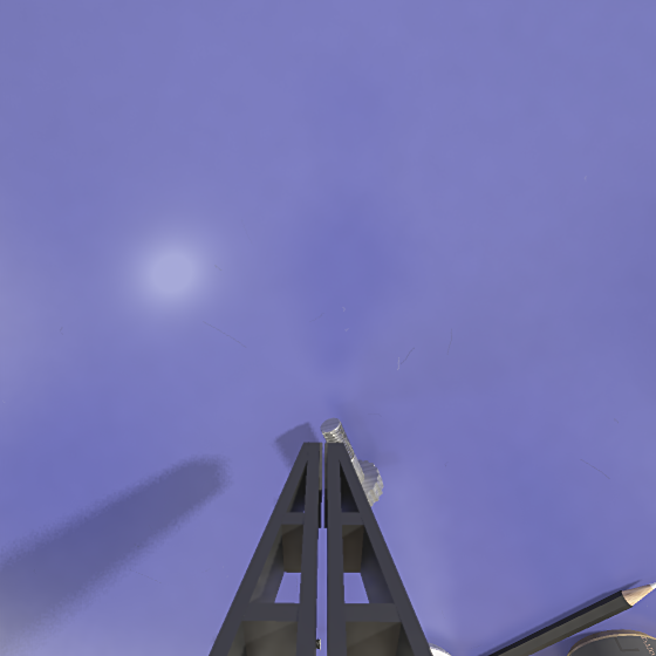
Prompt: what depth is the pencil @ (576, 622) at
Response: 20.9 centimeters.

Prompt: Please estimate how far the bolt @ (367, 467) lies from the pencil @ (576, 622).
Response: 14.7 centimeters.

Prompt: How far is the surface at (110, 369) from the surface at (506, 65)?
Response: 15.8 centimeters.

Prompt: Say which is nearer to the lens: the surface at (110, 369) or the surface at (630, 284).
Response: The surface at (630, 284).

